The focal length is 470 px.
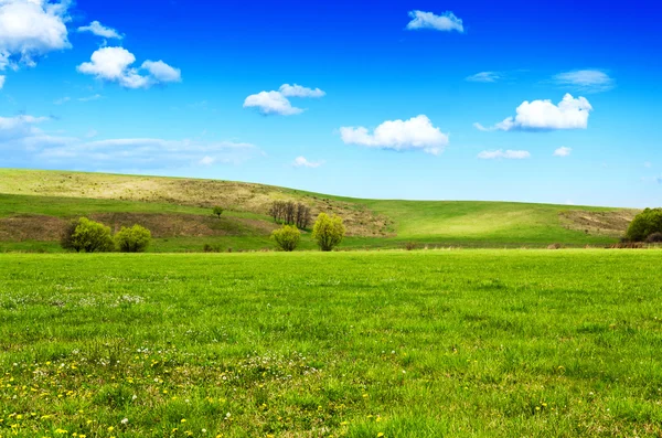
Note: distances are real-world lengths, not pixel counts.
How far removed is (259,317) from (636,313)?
40.0 ft

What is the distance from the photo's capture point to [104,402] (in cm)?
837

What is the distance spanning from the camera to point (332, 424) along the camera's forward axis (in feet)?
24.5

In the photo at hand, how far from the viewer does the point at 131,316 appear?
15.5 metres

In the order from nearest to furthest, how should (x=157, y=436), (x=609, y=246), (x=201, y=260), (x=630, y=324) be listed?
(x=157, y=436)
(x=630, y=324)
(x=201, y=260)
(x=609, y=246)

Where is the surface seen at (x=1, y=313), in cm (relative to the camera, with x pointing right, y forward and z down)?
(-1111, 1573, 320)

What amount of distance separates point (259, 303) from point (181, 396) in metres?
9.25

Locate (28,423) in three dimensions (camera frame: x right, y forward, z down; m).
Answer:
(-4.85, 7.46, 3.27)

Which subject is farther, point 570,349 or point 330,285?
point 330,285

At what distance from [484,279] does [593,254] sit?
28.6 m

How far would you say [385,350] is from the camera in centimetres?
1134

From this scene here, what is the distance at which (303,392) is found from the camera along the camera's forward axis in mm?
8648

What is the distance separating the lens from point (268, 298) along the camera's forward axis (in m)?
19.5

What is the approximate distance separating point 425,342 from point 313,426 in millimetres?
5332

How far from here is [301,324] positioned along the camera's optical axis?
14.1 meters

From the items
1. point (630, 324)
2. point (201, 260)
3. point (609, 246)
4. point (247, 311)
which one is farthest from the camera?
point (609, 246)

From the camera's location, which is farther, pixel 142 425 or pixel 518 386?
pixel 518 386

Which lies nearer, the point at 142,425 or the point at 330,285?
the point at 142,425

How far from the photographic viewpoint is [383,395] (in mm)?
8523

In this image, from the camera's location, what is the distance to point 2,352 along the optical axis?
11.1 m

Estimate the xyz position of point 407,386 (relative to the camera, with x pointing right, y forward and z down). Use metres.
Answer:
(1.45, 8.81, 3.17)

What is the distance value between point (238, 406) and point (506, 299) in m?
13.1

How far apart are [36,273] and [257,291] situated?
1884cm
